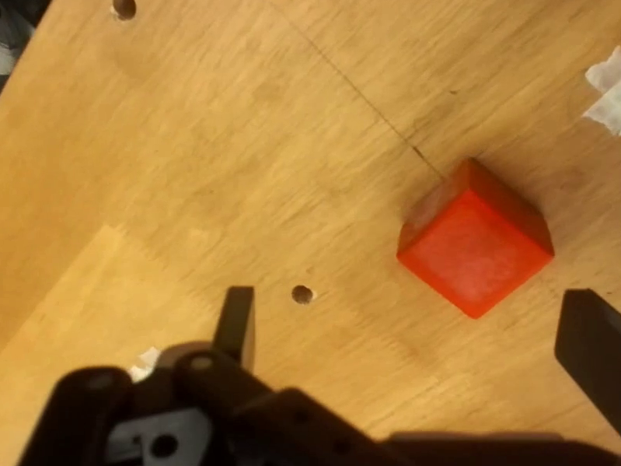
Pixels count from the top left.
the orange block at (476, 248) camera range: 18.7 cm.
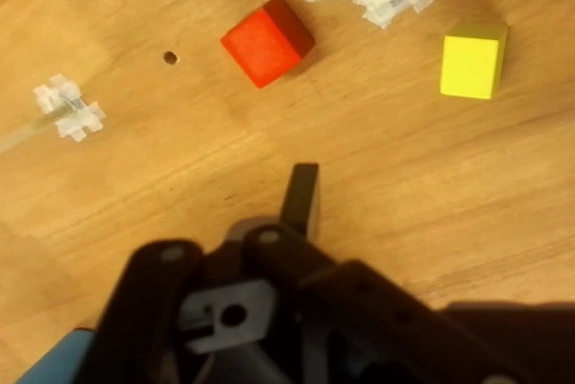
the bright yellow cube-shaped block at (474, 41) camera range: 28.4 cm.
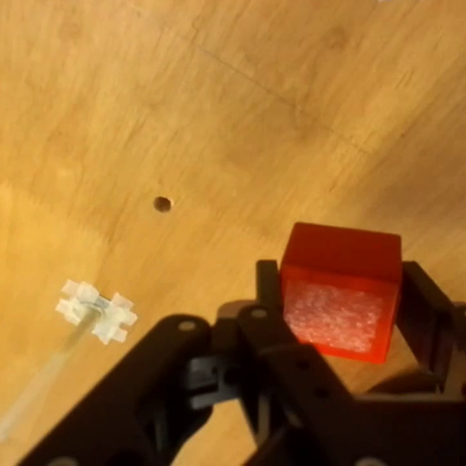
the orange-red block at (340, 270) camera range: 14.4 cm.
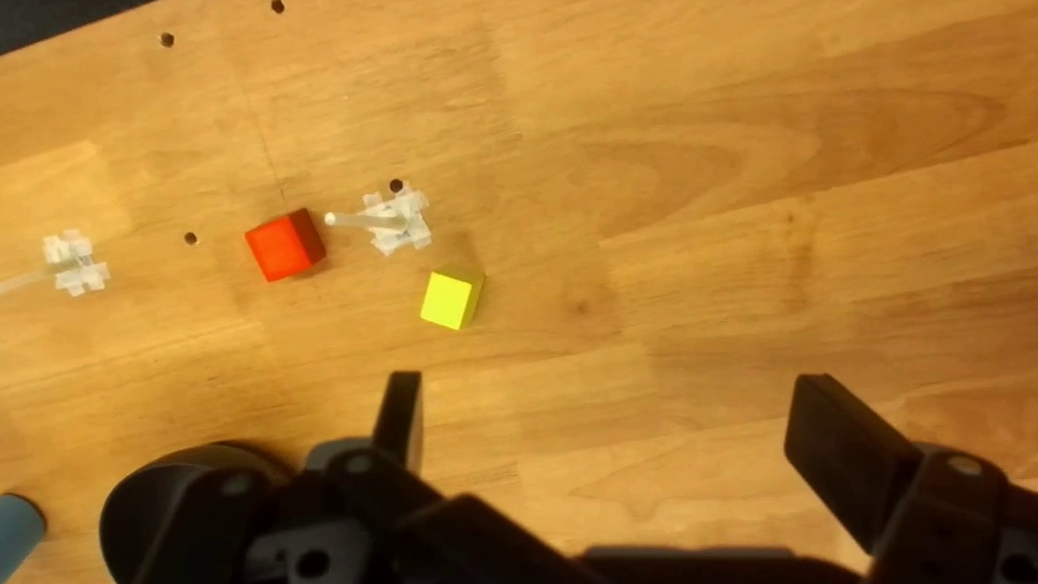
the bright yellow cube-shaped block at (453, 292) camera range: 45.3 cm.
